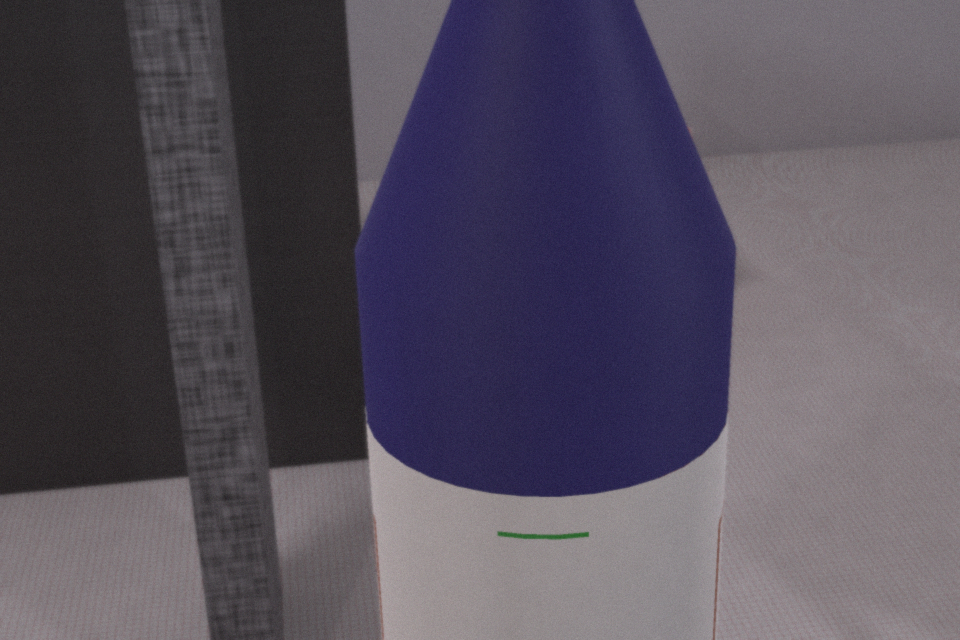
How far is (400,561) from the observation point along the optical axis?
0.291 m

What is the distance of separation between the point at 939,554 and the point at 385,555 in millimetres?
1746

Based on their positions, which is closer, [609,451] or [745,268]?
[609,451]

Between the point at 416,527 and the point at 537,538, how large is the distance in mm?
26

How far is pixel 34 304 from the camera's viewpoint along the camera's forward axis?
1.989 metres

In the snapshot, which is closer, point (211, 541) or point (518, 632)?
point (518, 632)

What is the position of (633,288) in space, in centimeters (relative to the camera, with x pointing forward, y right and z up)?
(25.3, 2.7, 0.6)

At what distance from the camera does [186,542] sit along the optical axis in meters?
1.980

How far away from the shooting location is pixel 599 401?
0.847 feet

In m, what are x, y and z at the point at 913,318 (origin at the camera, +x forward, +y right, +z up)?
(2.572, 0.786, 0.003)

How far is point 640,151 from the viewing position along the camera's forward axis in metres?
0.255

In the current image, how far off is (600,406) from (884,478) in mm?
1921

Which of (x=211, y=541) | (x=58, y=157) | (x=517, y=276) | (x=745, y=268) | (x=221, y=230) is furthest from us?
(x=745, y=268)

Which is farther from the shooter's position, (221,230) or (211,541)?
(211,541)

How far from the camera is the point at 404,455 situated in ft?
0.908

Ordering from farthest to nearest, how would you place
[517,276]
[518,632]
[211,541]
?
[211,541]
[518,632]
[517,276]

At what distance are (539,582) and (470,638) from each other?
0.070 feet

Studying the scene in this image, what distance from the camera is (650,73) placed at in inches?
10.21

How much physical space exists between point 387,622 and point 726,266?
0.107m

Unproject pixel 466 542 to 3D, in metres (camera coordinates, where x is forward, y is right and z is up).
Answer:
(0.274, -0.003, -0.043)

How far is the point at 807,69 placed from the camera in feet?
11.064

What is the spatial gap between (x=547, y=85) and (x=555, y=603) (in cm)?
10.0

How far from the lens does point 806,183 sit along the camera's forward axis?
127.52 inches
